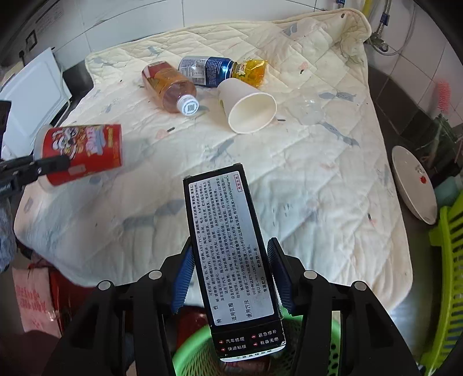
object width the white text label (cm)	3.5
